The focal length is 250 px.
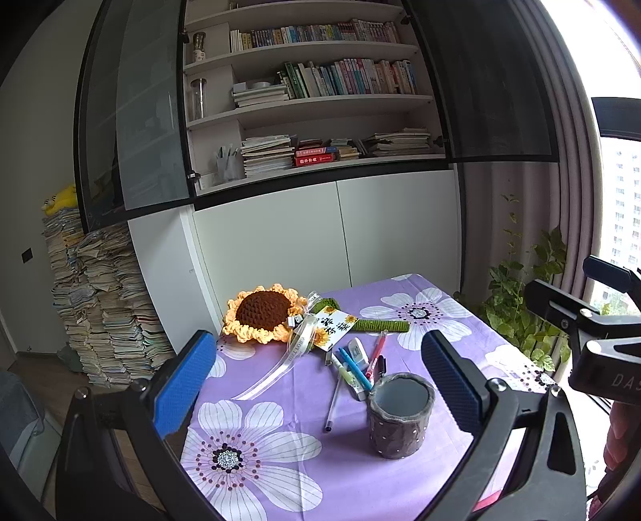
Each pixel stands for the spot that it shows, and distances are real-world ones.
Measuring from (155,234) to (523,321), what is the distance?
1246mm

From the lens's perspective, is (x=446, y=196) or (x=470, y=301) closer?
(x=446, y=196)

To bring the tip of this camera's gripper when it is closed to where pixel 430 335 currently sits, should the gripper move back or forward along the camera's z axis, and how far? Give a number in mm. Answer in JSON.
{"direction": "back", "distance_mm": 30}

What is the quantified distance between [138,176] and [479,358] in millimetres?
1079

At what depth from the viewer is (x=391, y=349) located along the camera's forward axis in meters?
0.435

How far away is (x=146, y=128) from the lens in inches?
23.58

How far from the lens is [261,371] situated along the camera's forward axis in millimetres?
432

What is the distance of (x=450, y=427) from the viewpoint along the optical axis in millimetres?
244

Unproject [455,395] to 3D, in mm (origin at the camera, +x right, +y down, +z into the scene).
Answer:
(50, 50, 72)

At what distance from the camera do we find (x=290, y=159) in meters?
0.835

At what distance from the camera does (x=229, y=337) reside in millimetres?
555

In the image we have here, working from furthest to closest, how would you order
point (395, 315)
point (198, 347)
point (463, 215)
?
1. point (463, 215)
2. point (395, 315)
3. point (198, 347)

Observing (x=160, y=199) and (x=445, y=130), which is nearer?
(x=160, y=199)

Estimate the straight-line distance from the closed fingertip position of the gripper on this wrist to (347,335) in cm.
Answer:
39.7

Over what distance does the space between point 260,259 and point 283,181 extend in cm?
29.1

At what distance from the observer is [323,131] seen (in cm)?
106.7

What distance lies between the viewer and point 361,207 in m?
0.870

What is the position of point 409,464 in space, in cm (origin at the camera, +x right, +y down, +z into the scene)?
(10.7, 24.7, 21.0)

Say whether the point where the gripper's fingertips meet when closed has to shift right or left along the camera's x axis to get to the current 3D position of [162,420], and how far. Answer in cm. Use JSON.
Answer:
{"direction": "left", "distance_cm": 5.3}

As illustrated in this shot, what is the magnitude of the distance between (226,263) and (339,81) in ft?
2.906

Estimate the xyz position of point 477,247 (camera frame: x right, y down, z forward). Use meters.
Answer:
(0.687, -0.062, 0.931)

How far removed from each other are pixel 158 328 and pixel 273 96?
1.082 metres

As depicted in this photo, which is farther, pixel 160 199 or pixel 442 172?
pixel 442 172

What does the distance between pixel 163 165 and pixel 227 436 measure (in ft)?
2.670

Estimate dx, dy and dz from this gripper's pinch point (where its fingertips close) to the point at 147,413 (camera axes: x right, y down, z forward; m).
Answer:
(-0.054, 0.013, -0.080)

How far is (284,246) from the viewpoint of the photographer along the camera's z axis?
0.866 meters

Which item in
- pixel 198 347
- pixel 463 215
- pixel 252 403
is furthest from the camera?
pixel 463 215
